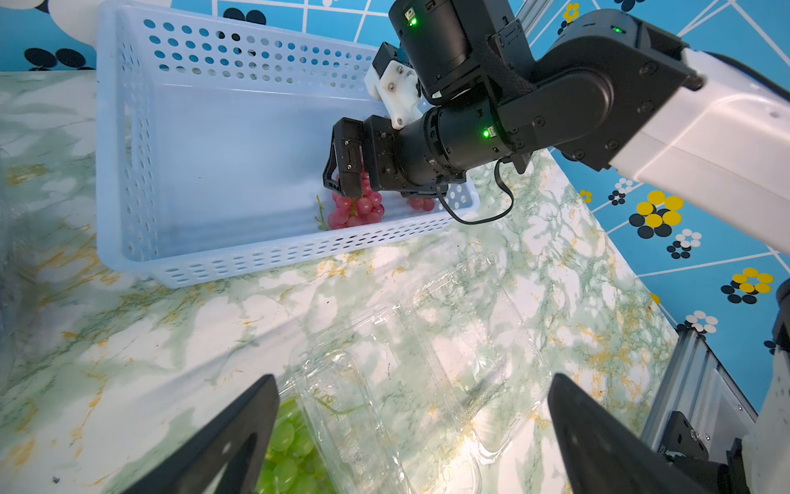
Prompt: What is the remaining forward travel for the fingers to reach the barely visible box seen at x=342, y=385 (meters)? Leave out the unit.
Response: 0.122

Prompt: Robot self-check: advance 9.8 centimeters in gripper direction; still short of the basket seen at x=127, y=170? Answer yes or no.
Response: yes

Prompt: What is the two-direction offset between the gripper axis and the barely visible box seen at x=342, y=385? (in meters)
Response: 0.066 to the left and 0.168 down

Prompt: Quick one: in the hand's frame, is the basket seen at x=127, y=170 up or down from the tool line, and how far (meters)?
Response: 0.030 up

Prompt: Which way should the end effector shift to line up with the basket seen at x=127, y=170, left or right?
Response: left

